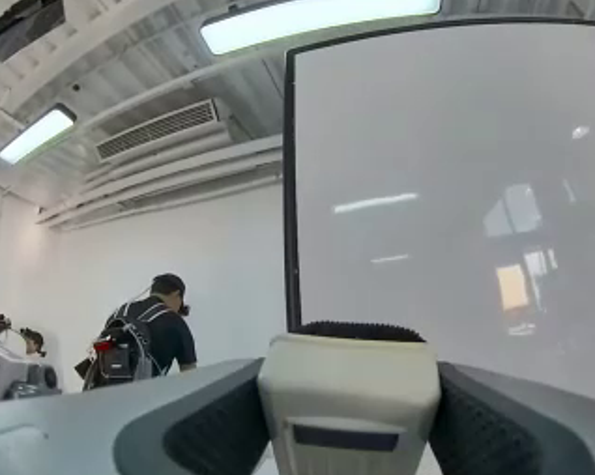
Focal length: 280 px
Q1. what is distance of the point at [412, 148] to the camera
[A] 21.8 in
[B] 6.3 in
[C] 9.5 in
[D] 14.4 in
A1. [D] 14.4 in

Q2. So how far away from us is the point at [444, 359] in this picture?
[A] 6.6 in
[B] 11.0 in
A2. [B] 11.0 in

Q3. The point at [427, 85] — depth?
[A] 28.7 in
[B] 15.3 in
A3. [B] 15.3 in

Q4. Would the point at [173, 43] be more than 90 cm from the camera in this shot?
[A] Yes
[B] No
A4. [A] Yes

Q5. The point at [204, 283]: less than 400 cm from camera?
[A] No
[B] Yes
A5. [B] Yes

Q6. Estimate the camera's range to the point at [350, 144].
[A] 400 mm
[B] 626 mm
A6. [A] 400 mm

